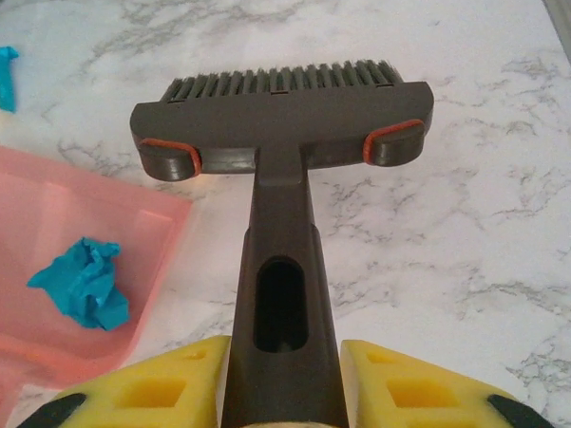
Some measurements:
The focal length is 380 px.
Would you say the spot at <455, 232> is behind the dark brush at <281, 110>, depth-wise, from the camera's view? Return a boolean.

True

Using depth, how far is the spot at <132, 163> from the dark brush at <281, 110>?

About 15.0 cm

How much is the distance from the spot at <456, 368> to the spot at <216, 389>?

About 23.5 cm

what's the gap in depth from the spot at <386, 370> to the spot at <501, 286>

About 19.7 cm

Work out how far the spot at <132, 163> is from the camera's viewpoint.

About 26.7 cm

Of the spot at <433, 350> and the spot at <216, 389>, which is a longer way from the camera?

The spot at <433, 350>

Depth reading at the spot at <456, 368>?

About 25.6 cm

